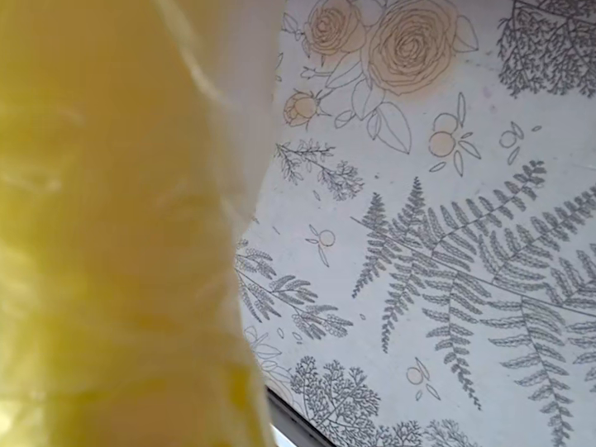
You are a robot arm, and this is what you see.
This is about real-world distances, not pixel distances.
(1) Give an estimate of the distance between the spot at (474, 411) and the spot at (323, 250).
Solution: The distance is about 95 mm.
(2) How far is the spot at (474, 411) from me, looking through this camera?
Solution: The depth is 283 mm.
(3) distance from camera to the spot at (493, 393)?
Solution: About 279 mm.
